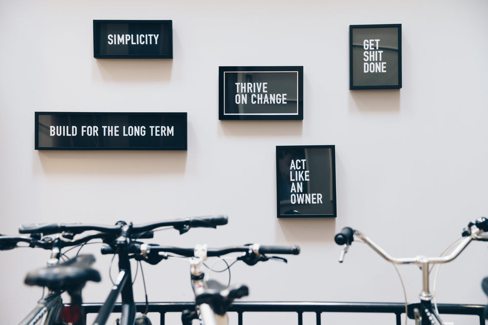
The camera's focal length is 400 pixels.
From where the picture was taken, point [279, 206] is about 1.7 m away.
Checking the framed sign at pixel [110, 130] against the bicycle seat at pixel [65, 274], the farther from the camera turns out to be the framed sign.
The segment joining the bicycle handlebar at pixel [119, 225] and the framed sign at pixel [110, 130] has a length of 0.7 m.
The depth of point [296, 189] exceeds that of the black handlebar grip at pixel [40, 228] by 0.6 m.
